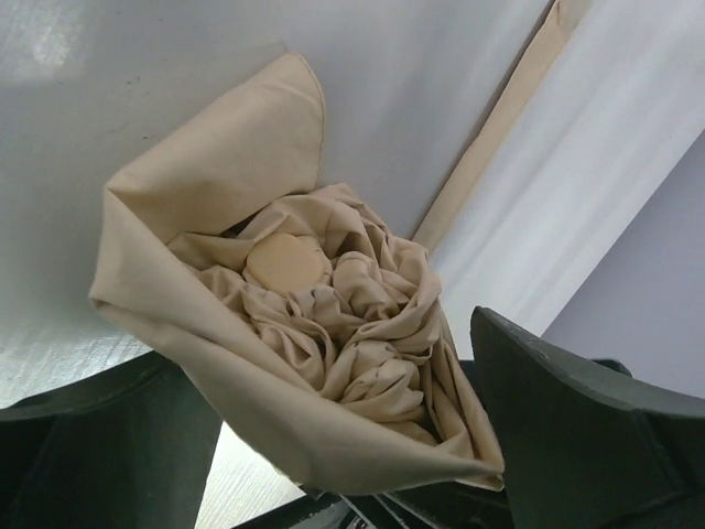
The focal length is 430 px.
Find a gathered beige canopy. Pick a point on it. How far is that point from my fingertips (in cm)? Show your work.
Where the fingertips would meet: pixel (348, 315), depth ≈ 14.9 cm
Gathered beige canopy: pixel (336, 377), depth ≈ 10.5 cm
Ahead = object depth − fingertip depth = 10.5 − 14.9 = -4.4 cm
Right of the fingertips ≈ -0.2 cm
Down from the fingertips ≈ 1.0 cm
Total distance = √(ahead² + right² + down²) = √((-4.4)² + (-0.2)² + 1.0²) = 4.5 cm
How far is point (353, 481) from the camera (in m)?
0.090
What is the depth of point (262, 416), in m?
0.085
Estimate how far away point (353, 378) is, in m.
0.109
